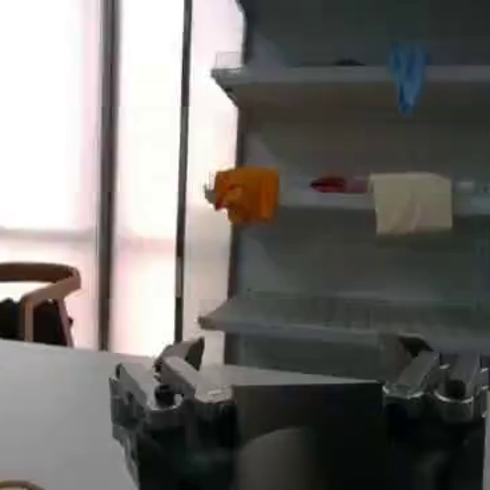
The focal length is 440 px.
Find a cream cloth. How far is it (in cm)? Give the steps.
Pixel: (414, 204)
Opposite edges: (374, 204), (452, 204)
Span in the image = 452 − 374 = 78 px
Physical span ≈ 19.2 cm
Depth = focal length × physical span / span in the image = 440 × 19.2 / 78 = 108.3 cm
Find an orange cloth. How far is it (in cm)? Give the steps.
Pixel: (248, 184)
Opposite edges: (215, 195), (277, 195)
Span in the image = 277 − 215 = 62 px
Physical span ≈ 17.6 cm
Depth = focal length × physical span / span in the image = 440 × 17.6 / 62 = 124.9 cm
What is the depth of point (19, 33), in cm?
202.3
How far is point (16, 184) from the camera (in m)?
2.086
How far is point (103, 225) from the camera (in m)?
1.968
